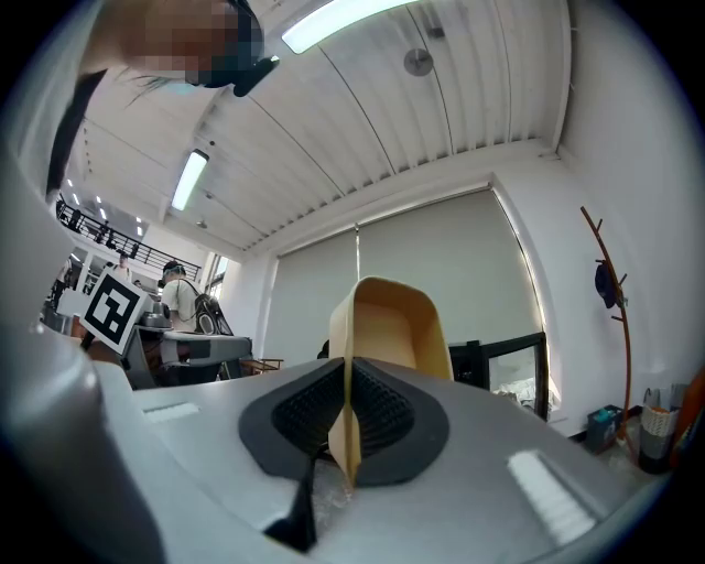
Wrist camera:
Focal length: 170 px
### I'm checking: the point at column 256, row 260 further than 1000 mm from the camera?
Yes

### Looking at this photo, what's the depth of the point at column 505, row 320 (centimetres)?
Roughly 105.5 cm

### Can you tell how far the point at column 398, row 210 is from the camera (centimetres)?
Roughly 187.1 cm

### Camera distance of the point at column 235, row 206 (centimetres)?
Roughly 207.0 cm

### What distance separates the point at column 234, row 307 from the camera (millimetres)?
Roughly 2965 mm

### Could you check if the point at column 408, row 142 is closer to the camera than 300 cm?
Yes

